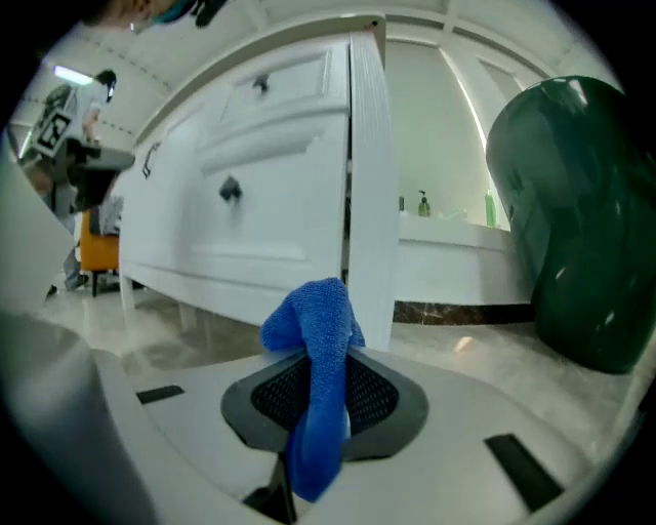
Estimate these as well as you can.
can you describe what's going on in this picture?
a gripper is holding a blue cloth in front of a white cabinet with dark knobs. a big glossy green object stands on the shiny floor to the right, and some bottles sit on a ledge behind. off to the left there's an orange seat and someone who seems to be holding equipment with a square black-and-white marker.
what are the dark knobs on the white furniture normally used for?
they're for pulling the drawers or doors open.
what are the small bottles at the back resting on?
they're on a white ledge against the wall.
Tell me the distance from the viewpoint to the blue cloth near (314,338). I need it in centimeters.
About 9.0 cm.
